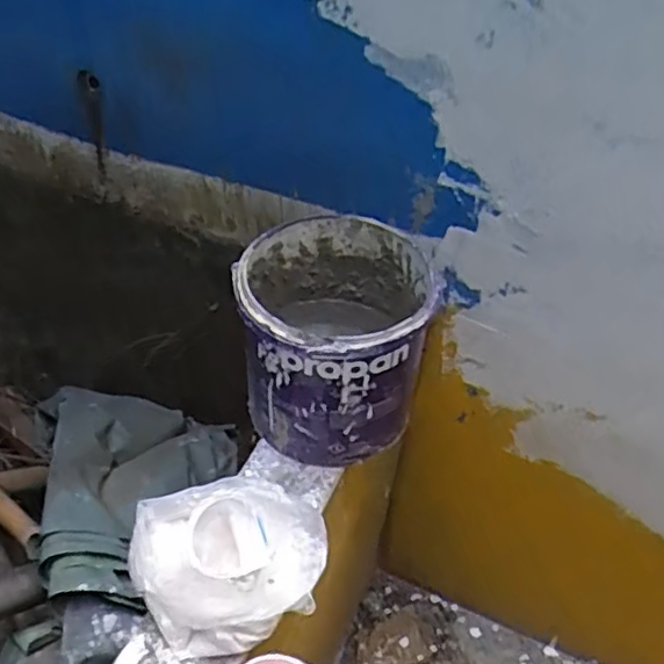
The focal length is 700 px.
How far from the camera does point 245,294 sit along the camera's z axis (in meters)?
0.615

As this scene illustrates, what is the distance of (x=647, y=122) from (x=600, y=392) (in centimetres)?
36.1

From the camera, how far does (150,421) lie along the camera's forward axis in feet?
3.729

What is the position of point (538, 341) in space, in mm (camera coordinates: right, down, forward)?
(263, 13, 893)

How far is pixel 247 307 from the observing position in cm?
61.0

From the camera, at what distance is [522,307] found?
865 millimetres

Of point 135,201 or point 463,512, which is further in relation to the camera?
point 463,512

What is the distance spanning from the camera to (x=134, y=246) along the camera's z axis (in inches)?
45.19

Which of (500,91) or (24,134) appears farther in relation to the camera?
(24,134)

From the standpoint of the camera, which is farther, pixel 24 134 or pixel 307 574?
pixel 24 134

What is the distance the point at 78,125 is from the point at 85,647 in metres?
0.784

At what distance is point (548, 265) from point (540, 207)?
0.266ft

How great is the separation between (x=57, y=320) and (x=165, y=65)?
0.536m

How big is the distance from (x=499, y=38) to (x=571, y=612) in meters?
1.046

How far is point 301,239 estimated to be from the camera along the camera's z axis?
2.366 ft

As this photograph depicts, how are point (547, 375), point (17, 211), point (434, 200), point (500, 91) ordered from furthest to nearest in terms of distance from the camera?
point (17, 211)
point (547, 375)
point (434, 200)
point (500, 91)

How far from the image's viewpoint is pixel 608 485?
3.311 feet

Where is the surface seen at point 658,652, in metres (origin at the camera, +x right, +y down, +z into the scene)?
(0.571, 0.561, 1.221)

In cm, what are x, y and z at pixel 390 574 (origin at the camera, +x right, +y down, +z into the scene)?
(11.6, 48.0, 138.5)

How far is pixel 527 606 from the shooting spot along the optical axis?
1.327 meters

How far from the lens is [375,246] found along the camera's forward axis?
2.437ft

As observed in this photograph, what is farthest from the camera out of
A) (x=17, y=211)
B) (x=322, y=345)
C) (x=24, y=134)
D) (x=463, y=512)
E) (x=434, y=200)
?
(x=463, y=512)

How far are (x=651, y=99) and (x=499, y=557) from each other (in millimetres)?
900
